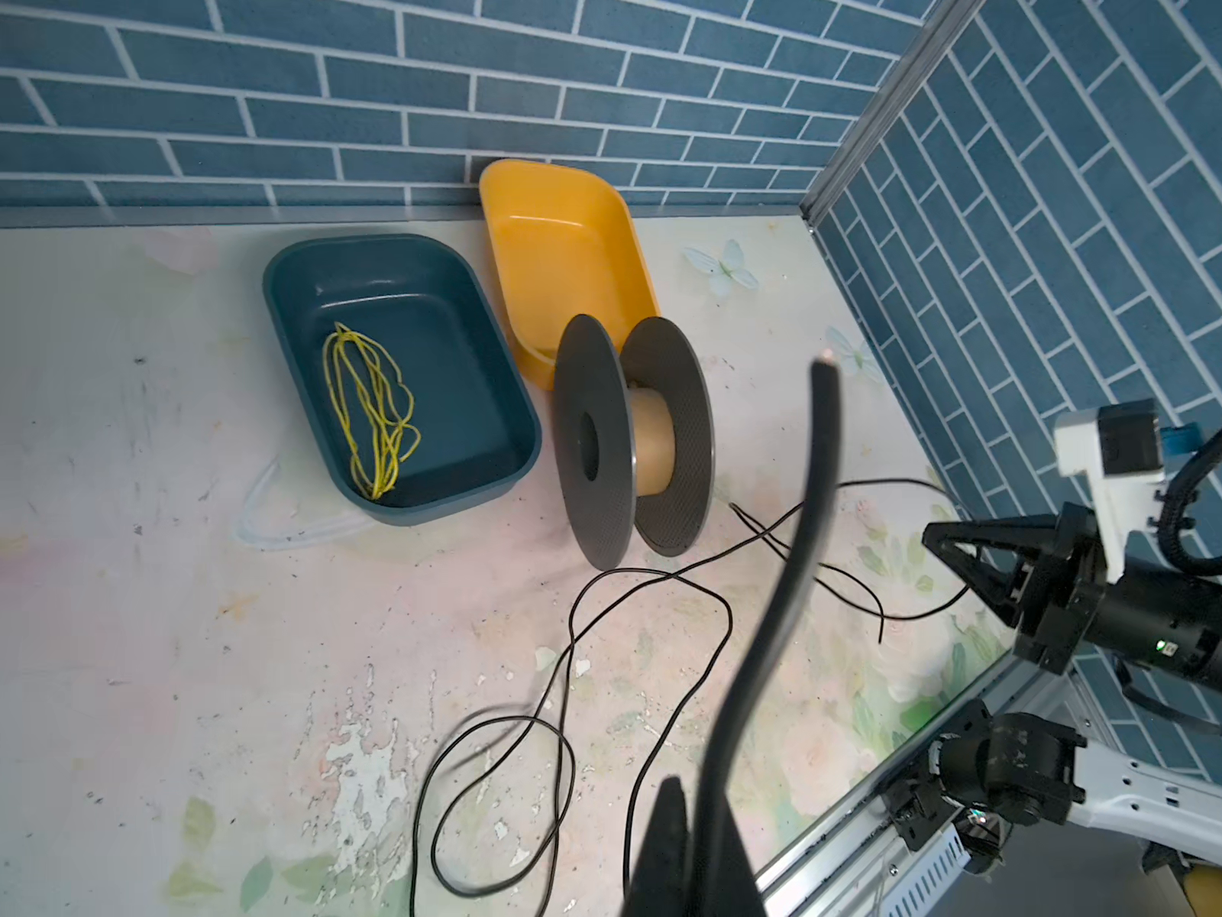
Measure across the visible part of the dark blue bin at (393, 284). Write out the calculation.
Real size: about 25.5 cm
Edge pixels: (354, 236), (457, 510)
Apparent size = sqrt((457 - 354)^2 + (510 - 236)^2) = 293 px
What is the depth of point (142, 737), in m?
0.34
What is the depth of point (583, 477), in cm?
45.6
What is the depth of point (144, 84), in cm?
39.9
